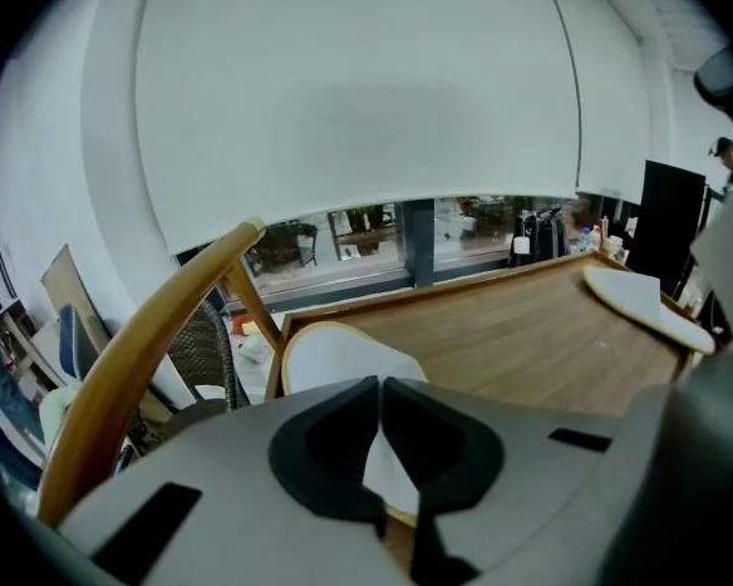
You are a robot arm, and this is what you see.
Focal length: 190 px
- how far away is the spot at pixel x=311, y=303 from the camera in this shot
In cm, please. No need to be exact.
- 79 cm
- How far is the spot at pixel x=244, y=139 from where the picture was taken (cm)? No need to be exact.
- 38 cm
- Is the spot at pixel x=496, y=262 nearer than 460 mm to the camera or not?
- no
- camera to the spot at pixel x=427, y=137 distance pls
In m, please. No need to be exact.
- 0.43 m
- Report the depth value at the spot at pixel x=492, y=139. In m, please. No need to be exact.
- 0.43 m
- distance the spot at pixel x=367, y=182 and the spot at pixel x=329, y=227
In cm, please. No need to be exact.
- 42 cm
